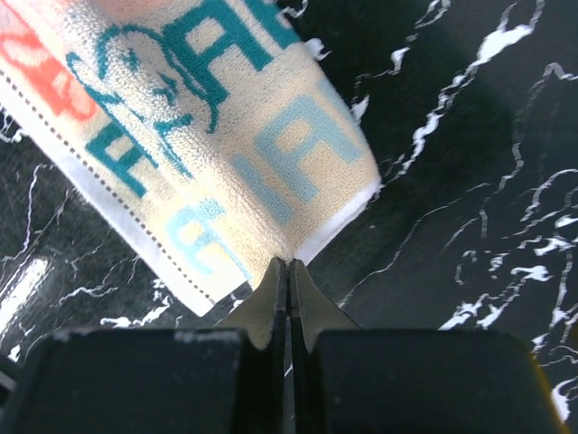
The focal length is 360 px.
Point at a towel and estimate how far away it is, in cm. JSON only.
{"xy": [191, 112], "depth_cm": 14.5}
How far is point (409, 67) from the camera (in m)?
0.190
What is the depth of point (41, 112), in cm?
19.4
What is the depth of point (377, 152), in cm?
20.2
